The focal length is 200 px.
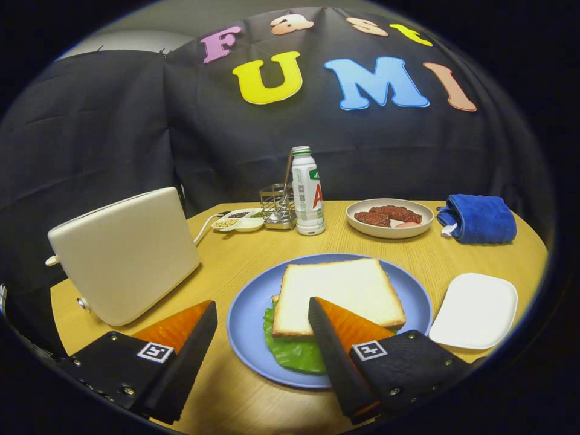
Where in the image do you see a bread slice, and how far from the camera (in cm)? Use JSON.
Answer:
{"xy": [339, 290], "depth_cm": 17.7}

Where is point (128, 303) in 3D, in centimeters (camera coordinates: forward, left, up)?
(16.3, 19.7, -12.4)

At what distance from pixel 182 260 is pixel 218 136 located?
0.74 metres

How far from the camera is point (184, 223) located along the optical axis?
0.28 metres

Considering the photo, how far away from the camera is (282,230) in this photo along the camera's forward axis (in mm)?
466

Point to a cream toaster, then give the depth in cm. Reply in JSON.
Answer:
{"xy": [127, 257], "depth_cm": 17.4}

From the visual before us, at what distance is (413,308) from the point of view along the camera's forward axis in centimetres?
15.7

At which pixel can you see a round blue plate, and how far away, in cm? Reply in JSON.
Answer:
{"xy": [247, 317], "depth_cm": 18.2}

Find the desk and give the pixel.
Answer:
[232,392]

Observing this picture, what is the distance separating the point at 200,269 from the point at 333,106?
0.74m

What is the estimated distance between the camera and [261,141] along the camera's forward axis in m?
0.75

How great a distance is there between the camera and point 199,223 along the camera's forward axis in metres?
0.58

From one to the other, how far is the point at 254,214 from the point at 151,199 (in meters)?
0.36

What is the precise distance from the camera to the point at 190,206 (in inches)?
38.08

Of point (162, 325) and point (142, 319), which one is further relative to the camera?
point (142, 319)

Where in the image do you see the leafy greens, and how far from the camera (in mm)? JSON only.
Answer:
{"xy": [292, 351], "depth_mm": 129}

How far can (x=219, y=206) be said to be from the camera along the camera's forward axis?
810mm

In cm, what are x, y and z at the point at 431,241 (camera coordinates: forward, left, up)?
(31.4, -28.0, -5.0)

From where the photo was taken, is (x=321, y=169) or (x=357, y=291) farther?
(x=321, y=169)

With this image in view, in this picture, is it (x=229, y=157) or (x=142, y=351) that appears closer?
(x=142, y=351)

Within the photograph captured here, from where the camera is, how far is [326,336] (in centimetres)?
9.8

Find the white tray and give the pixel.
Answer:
[475,311]

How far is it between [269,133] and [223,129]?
0.22 meters
